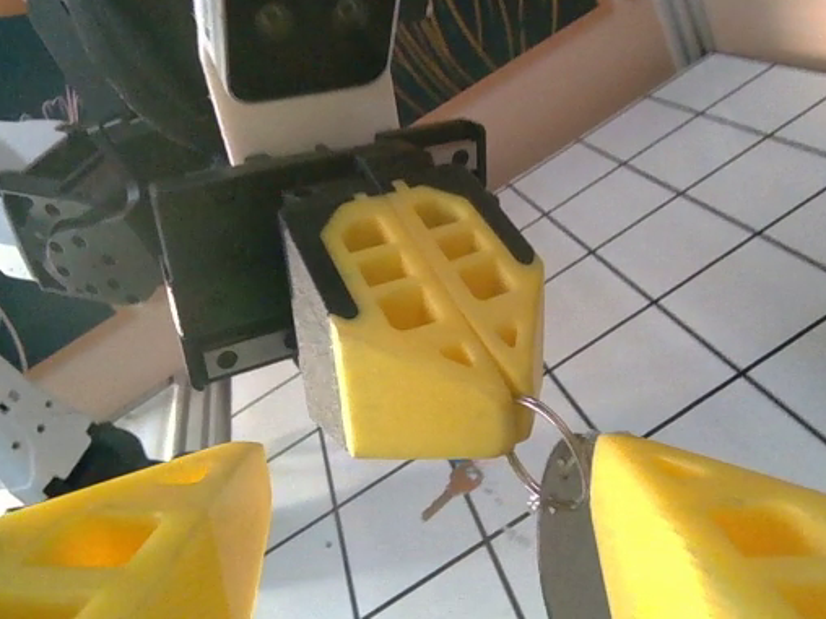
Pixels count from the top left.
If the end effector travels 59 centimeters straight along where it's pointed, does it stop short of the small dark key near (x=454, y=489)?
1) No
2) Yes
1
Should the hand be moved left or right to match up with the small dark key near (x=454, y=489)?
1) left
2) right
2
